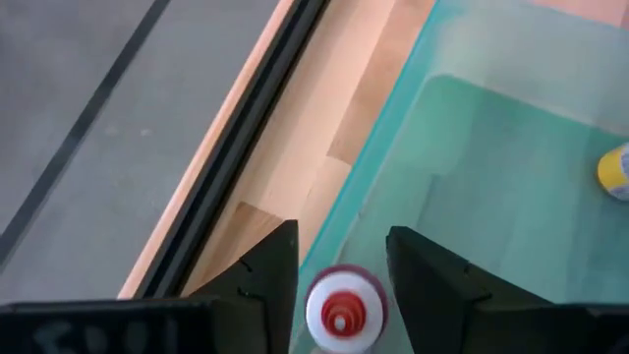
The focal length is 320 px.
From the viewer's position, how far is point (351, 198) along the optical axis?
8.53 inches

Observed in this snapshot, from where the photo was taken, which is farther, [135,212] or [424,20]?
[135,212]

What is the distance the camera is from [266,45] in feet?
0.780

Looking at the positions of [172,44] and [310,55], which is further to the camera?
[172,44]

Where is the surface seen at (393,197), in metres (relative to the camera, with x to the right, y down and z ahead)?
(0.051, 0.011, 0.213)

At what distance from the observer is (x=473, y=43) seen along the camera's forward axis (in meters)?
0.237

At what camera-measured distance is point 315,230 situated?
0.701 feet

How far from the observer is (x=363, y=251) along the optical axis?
206 mm

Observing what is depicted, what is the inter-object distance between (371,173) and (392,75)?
0.259 feet

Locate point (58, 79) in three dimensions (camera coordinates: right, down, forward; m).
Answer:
(-1.165, -0.454, 1.417)

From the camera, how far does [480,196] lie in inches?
8.13

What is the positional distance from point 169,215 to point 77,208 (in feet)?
4.259

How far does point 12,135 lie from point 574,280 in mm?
1899

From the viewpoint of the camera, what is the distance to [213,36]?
134.6 cm

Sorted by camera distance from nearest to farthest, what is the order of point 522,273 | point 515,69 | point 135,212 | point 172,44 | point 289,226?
point 289,226 < point 522,273 < point 515,69 < point 135,212 < point 172,44

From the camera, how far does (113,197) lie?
3.941 ft

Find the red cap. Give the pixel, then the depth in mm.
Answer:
(343,310), 105 mm

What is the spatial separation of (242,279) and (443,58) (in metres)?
0.232
